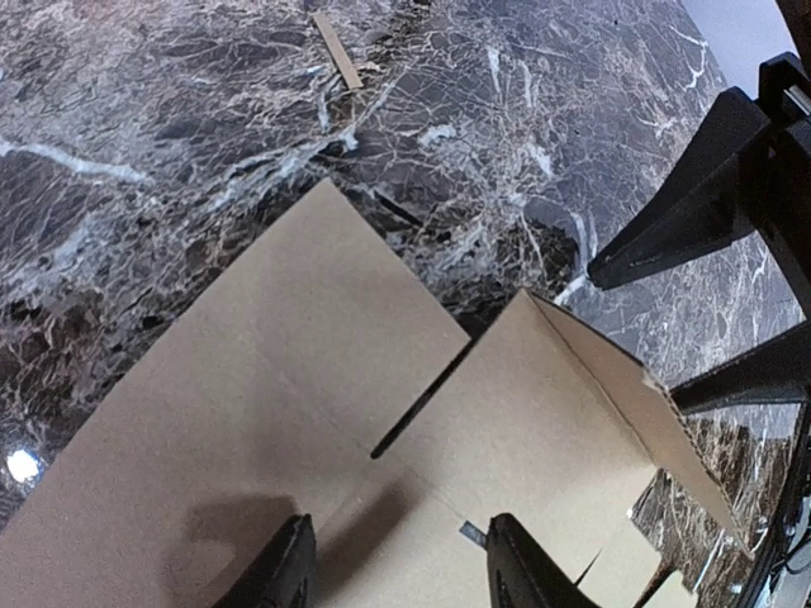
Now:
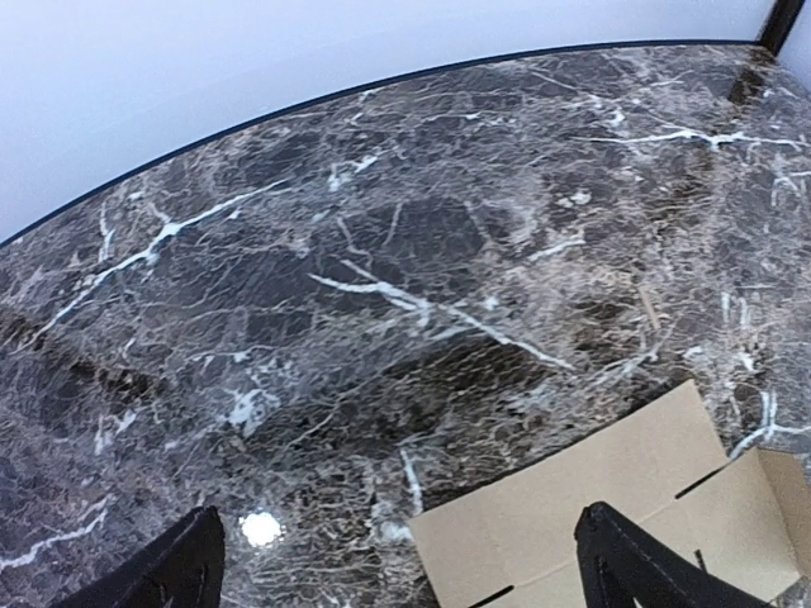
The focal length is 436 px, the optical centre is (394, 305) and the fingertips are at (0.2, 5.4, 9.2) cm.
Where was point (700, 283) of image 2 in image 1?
[443, 24]
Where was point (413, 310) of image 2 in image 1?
out of view
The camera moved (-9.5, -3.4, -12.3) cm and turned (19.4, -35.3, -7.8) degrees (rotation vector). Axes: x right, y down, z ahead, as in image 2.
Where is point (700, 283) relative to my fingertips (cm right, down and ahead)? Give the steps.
Match in image 1: (443, 24)
Lens distortion: too large to triangulate
Depth ~ 24.7 cm
Right of the camera ~ 20.9 cm
Down from the camera ~ -1.6 cm
Offset = (right, down, depth) - fingertips = (20.9, -1.6, 24.7) - (0.2, 5.4, 9.2) = (20.7, -7.0, 15.5) cm
Between the fingers? no
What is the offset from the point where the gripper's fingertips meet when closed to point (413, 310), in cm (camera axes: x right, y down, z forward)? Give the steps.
Match in image 1: out of view, so can't triangulate
Depth ~ 25.9 cm
Right of the camera = (x - centre x) * depth / focal length = (413 - 394) * 25.9 / 436 = 1.1 cm
Down from the camera = (y - centre y) * depth / focal length = (310 - 305) * 25.9 / 436 = 0.3 cm
Offset = (right, down, depth) - fingertips = (1.1, 0.3, 25.9) - (0.2, 5.4, 9.2) = (0.9, -5.1, 16.7) cm
Between the fingers? no
